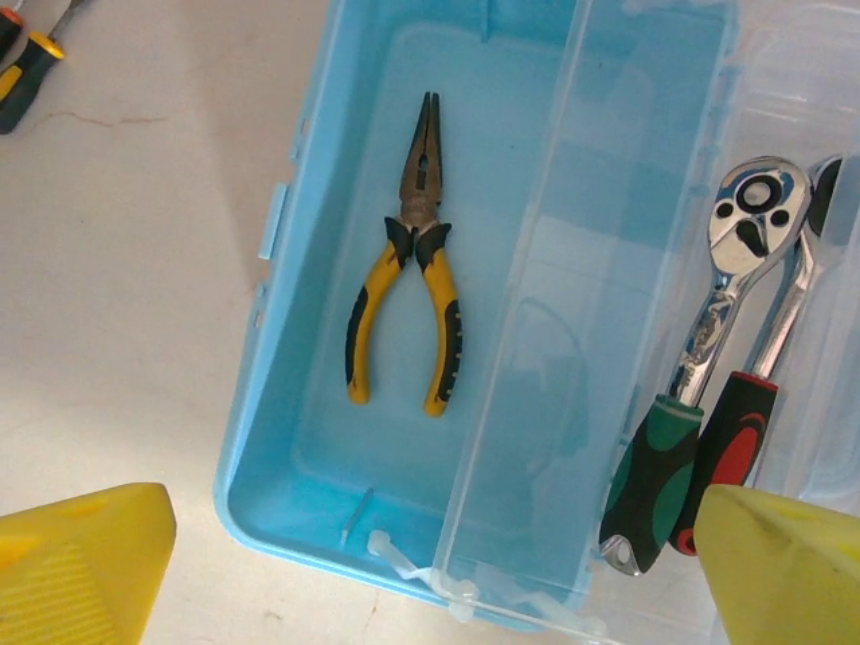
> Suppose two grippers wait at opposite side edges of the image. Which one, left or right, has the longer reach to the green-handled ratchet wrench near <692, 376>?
Left
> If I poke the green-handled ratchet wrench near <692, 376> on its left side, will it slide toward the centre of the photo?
No
